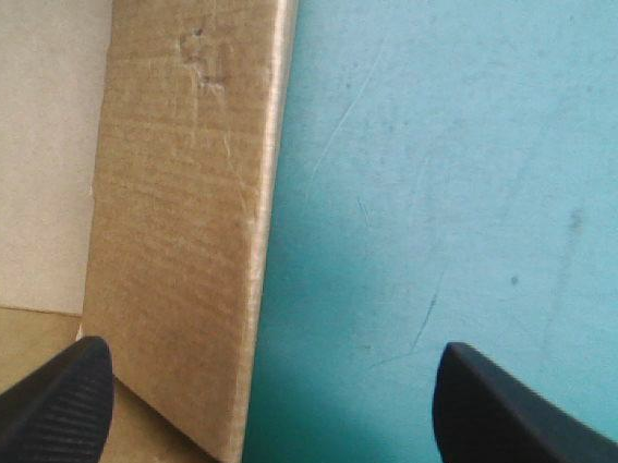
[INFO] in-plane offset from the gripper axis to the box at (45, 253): Left: 103 mm, down: 22 mm
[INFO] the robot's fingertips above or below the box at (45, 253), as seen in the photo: Below
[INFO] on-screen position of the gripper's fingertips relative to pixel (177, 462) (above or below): Above
